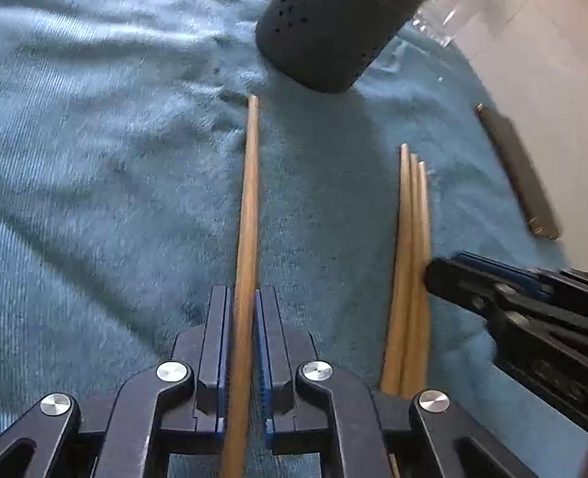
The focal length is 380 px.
What distance is the point at (342, 411) from the camera at? approx. 7.1 centimeters
I want to know how far the dark grey utensil holder seen at (343, 13) is from the camera. approx. 16.9 centimeters
How far is the single wooden chopstick seen at (248, 209) to the dark grey utensil holder seen at (343, 13)? approx. 11.6 centimeters
How far does the camera sit from the single wooden chopstick seen at (248, 209)? approx. 14.8 centimeters
How far off is the point at (403, 122) from whoever took this picture? approx. 25.9 centimeters
Tell me how far into the scene the point at (481, 184) sits, measured from the camera. approx. 29.1 centimeters
